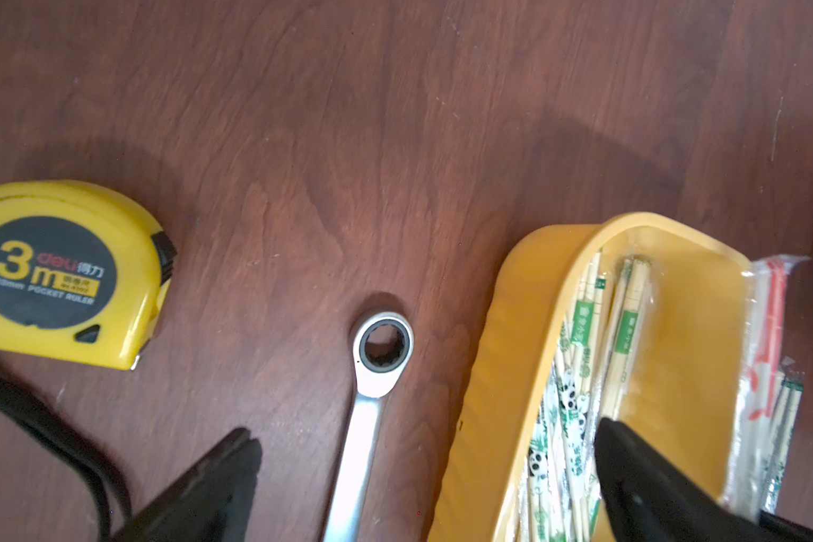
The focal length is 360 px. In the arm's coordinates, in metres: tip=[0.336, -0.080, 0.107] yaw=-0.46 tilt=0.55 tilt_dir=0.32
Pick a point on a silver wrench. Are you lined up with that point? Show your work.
Silver wrench: at (377, 370)
Spot straight below the gripper: (364, 325)
Offset right in the picture ≈ 0.006 m
Offset up in the picture ≈ -0.023 m
Picture right, in the arm's axes = (cos(yaw), sin(yaw)) = (cos(-0.46), sin(-0.46)) = (0.896, -0.444)
Picture up, in the arm's axes = (-sin(yaw), cos(yaw)) = (0.444, 0.896)
Move = offset right × picture right + offset up × picture up = 0.006 × (0.896, -0.444) + (-0.023) × (0.444, 0.896) = (-0.005, -0.023) m
New position = tip + move = (0.336, -0.080) + (-0.005, -0.023) = (0.331, -0.103) m
Length of the move = √((-0.005)² + (-0.023)²) = 0.024 m
Lined up (within 0.02 m)? 0.024 ≥ 0.02, so no
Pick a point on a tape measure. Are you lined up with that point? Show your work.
Tape measure: at (52, 258)
Spot straight below the gripper: (364, 325)
Offset right in the picture ≈ -0.102 m
Offset up in the picture ≈ 0.040 m
Picture right, in the arm's axes = (cos(yaw), sin(yaw)) = (cos(-0.46), sin(-0.46)) = (0.896, -0.444)
Picture up, in the arm's axes = (-sin(yaw), cos(yaw)) = (0.444, 0.896)
Move = offset right × picture right + offset up × picture up = -0.102 × (0.896, -0.444) + 0.040 × (0.444, 0.896) = (-0.074, 0.081) m
New position = tip + move = (0.336, -0.080) + (-0.074, 0.081) = (0.262, 0.001) m
Length of the move = √((-0.074)² + 0.081²) = 0.110 m
Lined up (within 0.02 m)? 0.110 ≥ 0.02, so no
